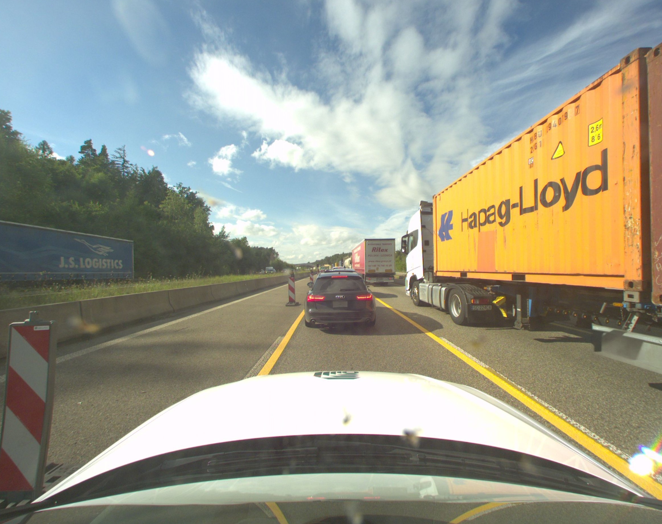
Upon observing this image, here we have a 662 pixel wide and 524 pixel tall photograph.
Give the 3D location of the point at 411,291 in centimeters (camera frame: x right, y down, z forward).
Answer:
(342, 125, 1169)

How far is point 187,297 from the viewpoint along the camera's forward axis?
11.5m

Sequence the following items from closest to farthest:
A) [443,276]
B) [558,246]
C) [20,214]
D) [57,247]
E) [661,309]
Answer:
[661,309], [558,246], [443,276], [57,247], [20,214]

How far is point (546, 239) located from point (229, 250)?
262ft

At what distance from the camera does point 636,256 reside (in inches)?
117

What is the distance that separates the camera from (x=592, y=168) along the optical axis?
3.43 meters

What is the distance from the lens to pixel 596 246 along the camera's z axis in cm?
346

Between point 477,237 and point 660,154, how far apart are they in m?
3.55

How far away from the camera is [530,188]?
4.58 meters

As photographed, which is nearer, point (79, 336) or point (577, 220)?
point (577, 220)

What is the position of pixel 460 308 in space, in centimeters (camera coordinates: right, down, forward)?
(353, 125, 745)

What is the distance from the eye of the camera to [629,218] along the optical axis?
9.98 feet

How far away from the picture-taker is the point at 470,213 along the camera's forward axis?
21.5 feet

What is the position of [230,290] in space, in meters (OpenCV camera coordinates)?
(-5.93, 1.64, 16.12)

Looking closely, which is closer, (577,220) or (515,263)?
(577,220)

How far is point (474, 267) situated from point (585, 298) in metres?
2.08

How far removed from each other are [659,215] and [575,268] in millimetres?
1108

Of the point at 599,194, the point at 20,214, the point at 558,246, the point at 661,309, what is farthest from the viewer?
the point at 20,214

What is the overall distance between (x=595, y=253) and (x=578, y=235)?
0.36m

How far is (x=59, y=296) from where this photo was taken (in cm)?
718

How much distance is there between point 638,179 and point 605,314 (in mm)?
2264

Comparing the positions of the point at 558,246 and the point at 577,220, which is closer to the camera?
the point at 577,220

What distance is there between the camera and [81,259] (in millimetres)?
18894
